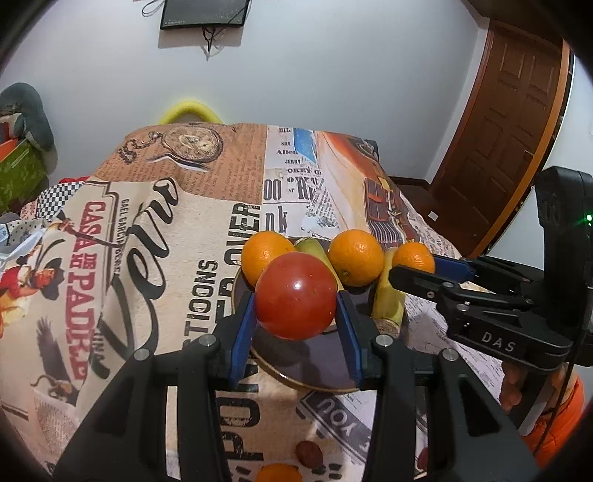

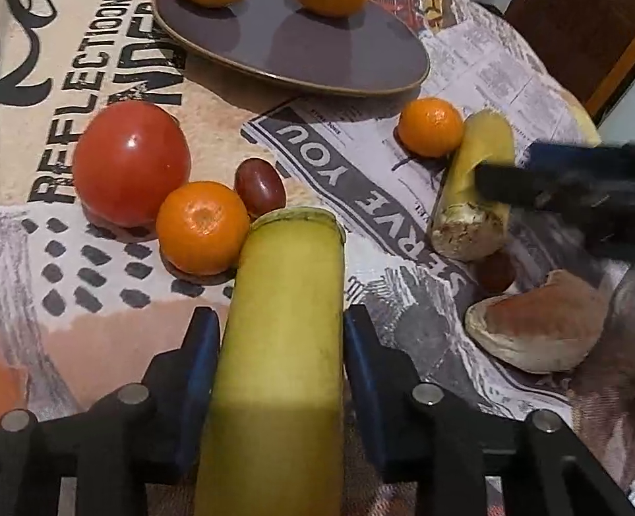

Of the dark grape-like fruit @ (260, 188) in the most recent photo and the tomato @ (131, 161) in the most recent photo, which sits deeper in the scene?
The dark grape-like fruit.
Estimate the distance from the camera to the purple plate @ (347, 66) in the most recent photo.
9.6in.
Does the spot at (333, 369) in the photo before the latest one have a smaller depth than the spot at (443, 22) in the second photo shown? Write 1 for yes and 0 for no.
1
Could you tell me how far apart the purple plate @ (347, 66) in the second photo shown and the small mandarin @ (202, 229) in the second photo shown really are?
6.6in.
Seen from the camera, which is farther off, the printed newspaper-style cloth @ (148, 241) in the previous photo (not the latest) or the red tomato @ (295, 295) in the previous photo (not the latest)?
The printed newspaper-style cloth.
